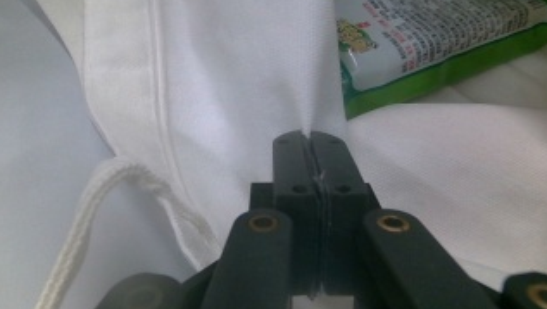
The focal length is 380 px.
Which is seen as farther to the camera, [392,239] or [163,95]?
[163,95]

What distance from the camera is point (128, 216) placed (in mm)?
157

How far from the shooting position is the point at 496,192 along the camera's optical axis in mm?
146

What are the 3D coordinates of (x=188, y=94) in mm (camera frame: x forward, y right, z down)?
(162, -37, -26)

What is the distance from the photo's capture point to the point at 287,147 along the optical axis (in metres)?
0.10

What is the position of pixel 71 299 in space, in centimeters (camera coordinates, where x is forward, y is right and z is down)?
(13.7, -7.3, 5.2)

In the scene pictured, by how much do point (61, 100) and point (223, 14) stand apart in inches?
4.17

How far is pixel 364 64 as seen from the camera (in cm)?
16.0

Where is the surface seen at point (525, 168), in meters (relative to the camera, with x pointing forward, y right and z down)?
(0.145, 0.098, 0.005)

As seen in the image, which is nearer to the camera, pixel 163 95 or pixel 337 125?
pixel 337 125

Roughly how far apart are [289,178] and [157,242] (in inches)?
3.34

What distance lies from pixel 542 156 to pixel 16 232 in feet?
0.71

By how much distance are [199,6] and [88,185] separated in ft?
0.30

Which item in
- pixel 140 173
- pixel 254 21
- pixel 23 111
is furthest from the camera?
pixel 23 111

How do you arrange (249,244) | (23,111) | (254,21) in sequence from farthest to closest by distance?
(23,111)
(254,21)
(249,244)

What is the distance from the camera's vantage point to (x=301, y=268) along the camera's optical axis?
7.9 centimetres

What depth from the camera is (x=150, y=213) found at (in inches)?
6.15

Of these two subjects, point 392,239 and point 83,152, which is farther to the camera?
point 83,152

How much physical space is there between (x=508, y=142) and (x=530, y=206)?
0.084ft

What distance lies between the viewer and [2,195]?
17.0 centimetres

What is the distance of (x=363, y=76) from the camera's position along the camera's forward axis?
0.528 feet

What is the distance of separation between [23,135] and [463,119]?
205 mm

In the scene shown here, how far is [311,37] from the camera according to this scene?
0.359ft
